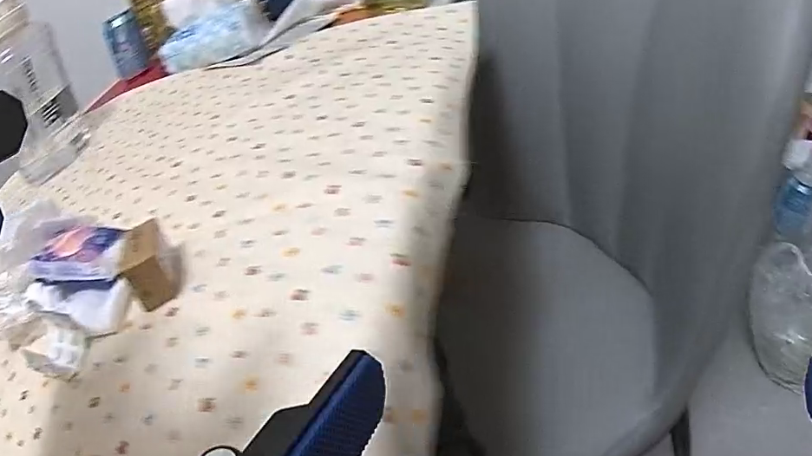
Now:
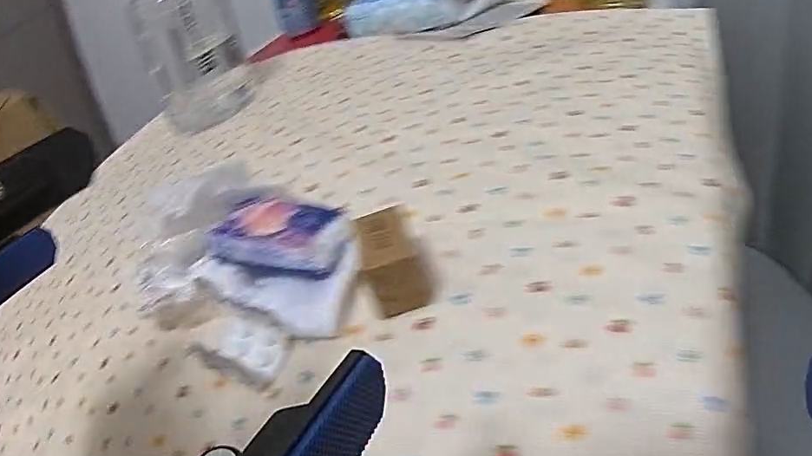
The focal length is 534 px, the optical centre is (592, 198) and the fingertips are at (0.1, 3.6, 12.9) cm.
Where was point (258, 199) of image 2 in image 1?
[70, 229]
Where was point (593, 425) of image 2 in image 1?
[266, 377]
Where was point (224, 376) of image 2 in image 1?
[47, 376]
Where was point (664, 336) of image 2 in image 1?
[333, 300]
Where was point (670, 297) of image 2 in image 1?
[347, 267]
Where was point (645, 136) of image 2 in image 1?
[371, 129]
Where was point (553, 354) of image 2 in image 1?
[251, 323]
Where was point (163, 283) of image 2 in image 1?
[7, 310]
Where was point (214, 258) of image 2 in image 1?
[37, 282]
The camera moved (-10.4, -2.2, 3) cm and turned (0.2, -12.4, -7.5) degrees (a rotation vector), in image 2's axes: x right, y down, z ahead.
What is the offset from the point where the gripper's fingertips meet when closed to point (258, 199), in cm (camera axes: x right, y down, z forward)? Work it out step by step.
In image 1: (70, 229)
Lens distortion: too large to triangulate
Depth ≈ 26.8 cm
Right of the camera ≈ -19.5 cm
Down from the camera ≈ 0.1 cm
Offset = (right, down, depth) − fingertips = (-19.5, 0.1, 26.8) − (0.1, 3.6, 12.9) = (-19.6, -3.5, 13.9) cm
Between the fingers? no
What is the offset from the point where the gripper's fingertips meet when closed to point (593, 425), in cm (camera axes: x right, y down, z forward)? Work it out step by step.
In image 1: (266, 377)
Lens distortion: too large to triangulate
Depth ≈ 18.4 cm
Right of the camera ≈ 0.1 cm
Down from the camera ≈ 8.3 cm
Offset = (right, down, depth) − fingertips = (0.1, 8.3, 18.4) − (0.1, 3.6, 12.9) = (0.0, 4.7, 5.5) cm
Between the fingers? no
